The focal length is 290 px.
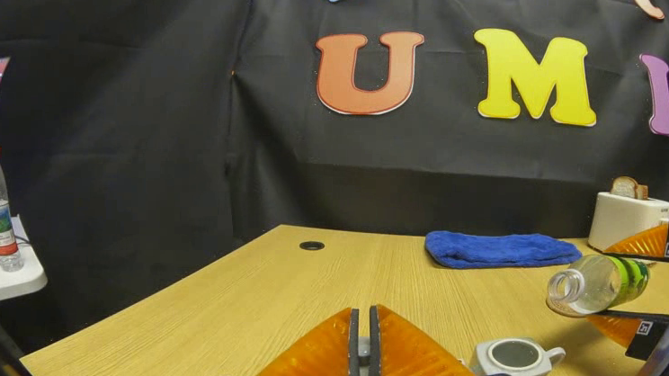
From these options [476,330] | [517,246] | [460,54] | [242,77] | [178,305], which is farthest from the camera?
[242,77]

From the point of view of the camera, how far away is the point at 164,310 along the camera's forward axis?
28.4 cm

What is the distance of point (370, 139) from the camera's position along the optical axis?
733mm

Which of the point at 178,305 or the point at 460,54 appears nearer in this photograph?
the point at 178,305

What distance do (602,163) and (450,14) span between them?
0.63 m

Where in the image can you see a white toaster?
[627, 217]

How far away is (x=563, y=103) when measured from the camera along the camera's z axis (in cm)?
52.9

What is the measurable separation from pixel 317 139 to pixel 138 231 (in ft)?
1.88

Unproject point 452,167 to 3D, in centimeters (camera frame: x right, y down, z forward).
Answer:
(28.7, -5.7, 65.5)

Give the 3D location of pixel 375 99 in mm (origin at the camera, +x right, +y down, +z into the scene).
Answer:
(106, -271, 733)

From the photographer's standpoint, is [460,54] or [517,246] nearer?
[517,246]

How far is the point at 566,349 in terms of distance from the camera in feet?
0.61

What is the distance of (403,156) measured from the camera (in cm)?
70.2

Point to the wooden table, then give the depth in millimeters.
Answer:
(254, 311), 320 millimeters

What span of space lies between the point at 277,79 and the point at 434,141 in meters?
0.51

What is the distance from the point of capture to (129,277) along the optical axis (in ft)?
1.97

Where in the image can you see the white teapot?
(514, 357)

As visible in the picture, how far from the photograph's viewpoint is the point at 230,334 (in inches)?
10.35

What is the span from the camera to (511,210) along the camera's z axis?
2.007 feet

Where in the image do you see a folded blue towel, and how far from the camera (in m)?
(500, 248), 0.500 m

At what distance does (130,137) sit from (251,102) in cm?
38.3
